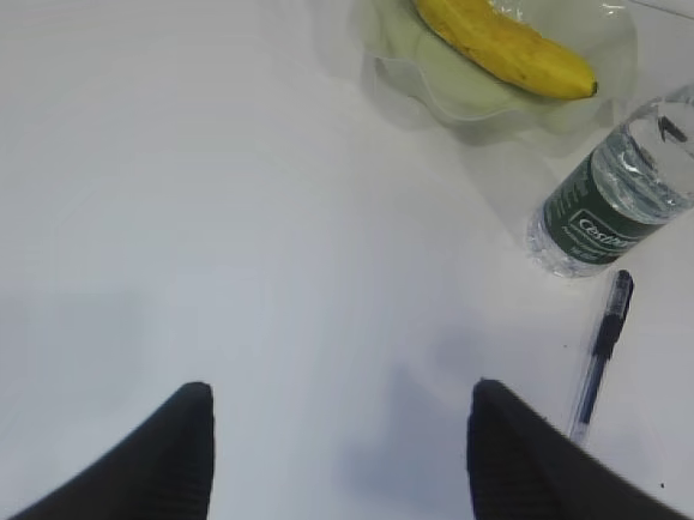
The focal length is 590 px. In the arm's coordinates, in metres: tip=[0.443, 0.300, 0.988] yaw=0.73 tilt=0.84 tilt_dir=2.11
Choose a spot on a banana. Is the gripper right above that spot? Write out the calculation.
Banana: pixel (494, 41)
Spot straight below the gripper: (253, 506)
Offset right in the picture ≈ 0.156 m
Offset up in the picture ≈ 0.324 m
Picture right, in the arm's axes = (cos(yaw), sin(yaw)) = (cos(0.73), sin(0.73)) = (0.745, 0.667)
Picture up, in the arm's axes = (-sin(yaw), cos(yaw)) = (-0.667, 0.745)
Move = offset right × picture right + offset up × picture up = 0.156 × (0.745, 0.667) + 0.324 × (-0.667, 0.745) = (-0.100, 0.345) m
Goal = tip + move = (0.443, 0.300) + (-0.100, 0.345) = (0.343, 0.645) m
Distance to move = √((-0.100)² + 0.345²) = 0.359 m
Lined up (within 0.02 m)? 0.359 ≥ 0.02, so no
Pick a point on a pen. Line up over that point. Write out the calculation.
Pen: pixel (622, 288)
Spot straight below the gripper: (253, 506)
Offset right in the picture ≈ 0.237 m
Offset up in the picture ≈ 0.141 m
Picture right, in the arm's axes = (cos(yaw), sin(yaw)) = (cos(0.73), sin(0.73)) = (0.745, 0.667)
Picture up, in the arm's axes = (-sin(yaw), cos(yaw)) = (-0.667, 0.745)
Move = offset right × picture right + offset up × picture up = 0.237 × (0.745, 0.667) + 0.141 × (-0.667, 0.745) = (0.083, 0.263) m
Goal = tip + move = (0.443, 0.300) + (0.083, 0.263) = (0.526, 0.563) m
Distance to move = √(0.083² + 0.263²) = 0.276 m
Already lined up (within 0.02 m)? 0.276 ≥ 0.02, so no
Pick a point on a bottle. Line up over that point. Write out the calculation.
Bottle: pixel (649, 173)
Spot straight below the gripper: (253, 506)
Offset right in the picture ≈ 0.183 m
Offset up in the picture ≈ 0.155 m
Picture right, in the arm's axes = (cos(yaw), sin(yaw)) = (cos(0.73), sin(0.73)) = (0.745, 0.667)
Picture up, in the arm's axes = (-sin(yaw), cos(yaw)) = (-0.667, 0.745)
Move = offset right × picture right + offset up × picture up = 0.183 × (0.745, 0.667) + 0.155 × (-0.667, 0.745) = (0.033, 0.238) m
Goal = tip + move = (0.443, 0.300) + (0.033, 0.238) = (0.476, 0.538) m
Distance to move = √(0.033² + 0.238²) = 0.240 m
Already lined up (within 0.02 m)? 0.240 ≥ 0.02, so no
